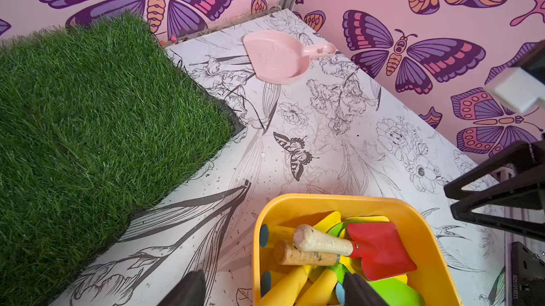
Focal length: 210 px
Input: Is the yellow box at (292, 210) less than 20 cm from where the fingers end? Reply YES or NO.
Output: YES
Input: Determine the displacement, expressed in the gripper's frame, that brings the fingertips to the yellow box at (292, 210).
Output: right 1.8 cm, then down 5.4 cm, then forward 11.8 cm
